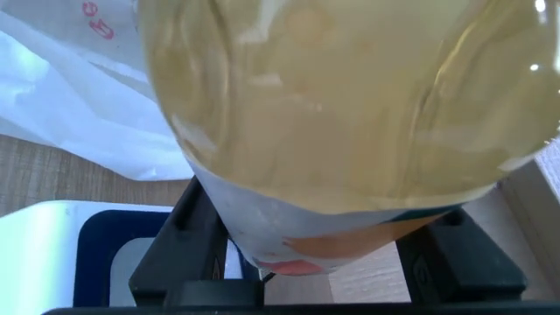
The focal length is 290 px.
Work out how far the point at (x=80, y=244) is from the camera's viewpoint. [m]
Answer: About 0.101 m.
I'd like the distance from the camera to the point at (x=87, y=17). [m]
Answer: About 0.201 m.
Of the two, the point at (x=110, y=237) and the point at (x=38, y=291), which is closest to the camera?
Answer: The point at (x=38, y=291).
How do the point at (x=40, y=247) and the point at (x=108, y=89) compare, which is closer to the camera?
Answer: The point at (x=40, y=247).
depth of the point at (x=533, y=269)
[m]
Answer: About 0.203 m.
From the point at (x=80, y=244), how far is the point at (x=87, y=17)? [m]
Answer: About 0.176 m.
